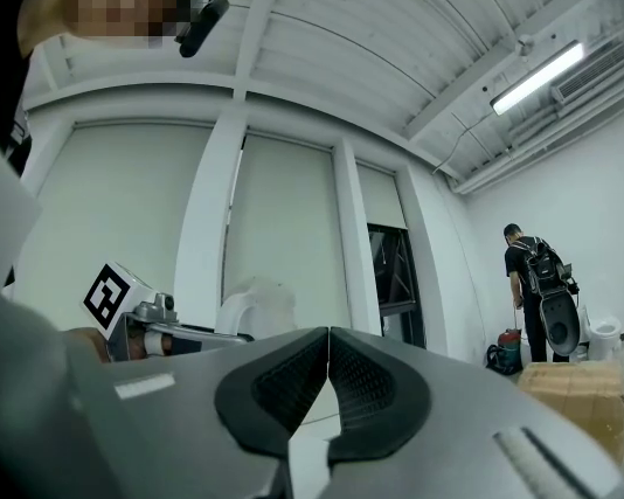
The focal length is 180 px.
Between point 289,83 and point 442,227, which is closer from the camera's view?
point 289,83

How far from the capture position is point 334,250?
1.267m

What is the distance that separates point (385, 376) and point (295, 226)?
1179 mm

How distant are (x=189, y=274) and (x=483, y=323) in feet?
9.506

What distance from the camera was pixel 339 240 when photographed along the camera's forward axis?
1312 millimetres

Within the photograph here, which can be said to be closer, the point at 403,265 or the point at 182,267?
the point at 182,267

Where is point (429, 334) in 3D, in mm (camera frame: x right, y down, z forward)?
(1088, 819, 1358)

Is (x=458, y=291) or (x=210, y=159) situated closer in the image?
(x=210, y=159)

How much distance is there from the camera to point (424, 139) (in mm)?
1697

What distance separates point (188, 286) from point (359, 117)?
5.952 feet

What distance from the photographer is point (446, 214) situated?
1.791 metres

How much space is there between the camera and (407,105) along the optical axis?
1.330 metres

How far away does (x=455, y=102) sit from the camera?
98.9 centimetres

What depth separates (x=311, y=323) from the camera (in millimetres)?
1045

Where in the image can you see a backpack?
[533, 284]

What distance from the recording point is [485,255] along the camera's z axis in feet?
6.247

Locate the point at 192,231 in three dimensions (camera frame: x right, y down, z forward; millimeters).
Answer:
(-616, -87, 827)

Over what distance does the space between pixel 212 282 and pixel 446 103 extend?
2278 mm
